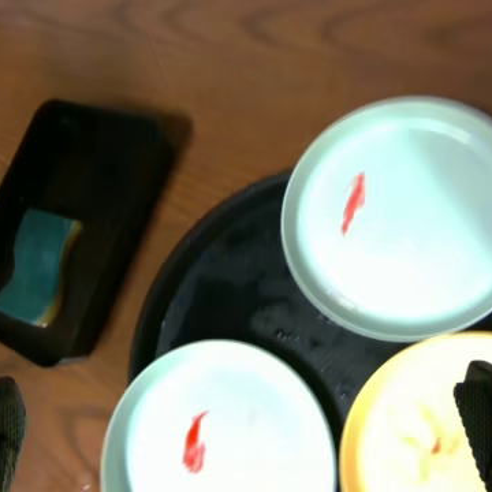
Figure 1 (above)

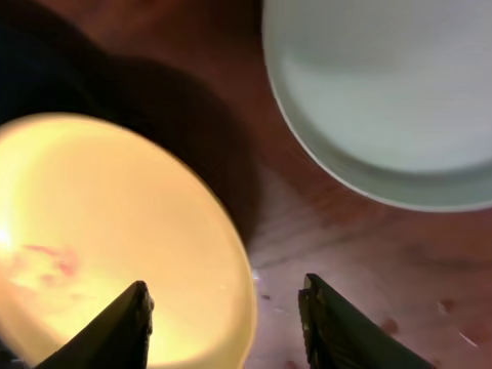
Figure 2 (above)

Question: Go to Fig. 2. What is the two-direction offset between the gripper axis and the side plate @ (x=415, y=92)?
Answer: Right by 9.9 centimetres and up by 4.4 centimetres

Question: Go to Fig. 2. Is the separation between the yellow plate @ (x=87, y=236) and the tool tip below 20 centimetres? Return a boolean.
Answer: True

